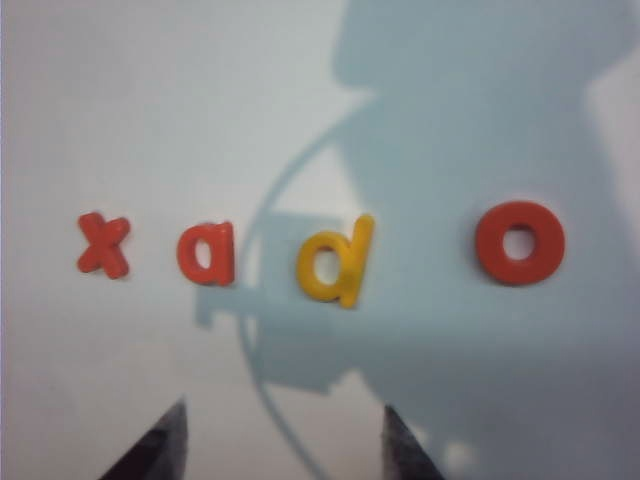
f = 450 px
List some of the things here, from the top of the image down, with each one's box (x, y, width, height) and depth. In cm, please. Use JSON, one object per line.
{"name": "red letter", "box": [475, 201, 90, 84], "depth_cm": 13.0}
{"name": "red letter", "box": [77, 212, 53, 67], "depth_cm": 17.7}
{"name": "yellow letter", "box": [297, 215, 78, 93], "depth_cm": 14.7}
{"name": "red letter", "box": [177, 222, 57, 64], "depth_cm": 16.0}

